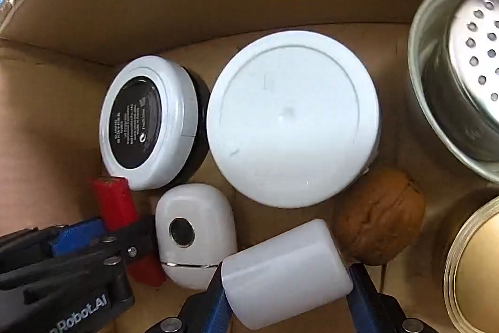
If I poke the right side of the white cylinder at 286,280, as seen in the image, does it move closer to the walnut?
no
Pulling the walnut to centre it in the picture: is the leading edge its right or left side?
left
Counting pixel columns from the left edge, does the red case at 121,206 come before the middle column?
yes
